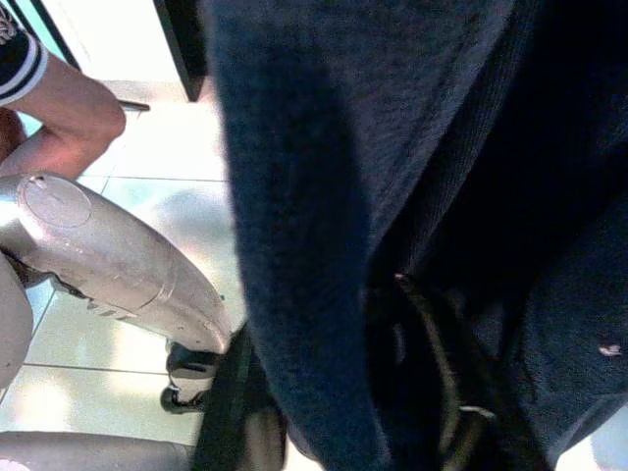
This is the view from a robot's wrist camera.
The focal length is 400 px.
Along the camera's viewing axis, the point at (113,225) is 0.371 m out.
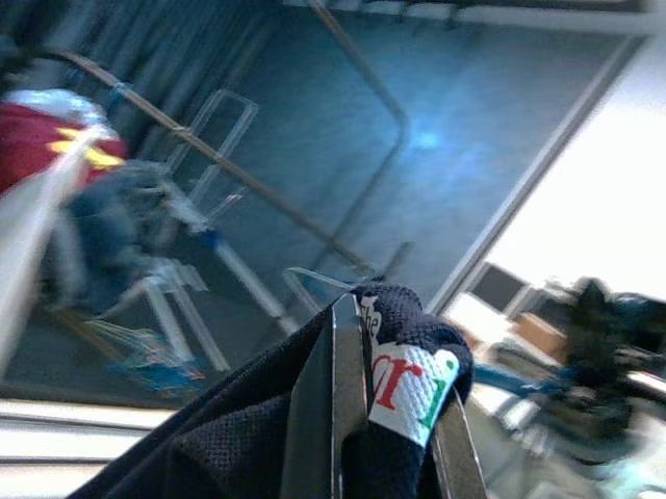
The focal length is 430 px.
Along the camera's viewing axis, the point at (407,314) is 0.081 m out.
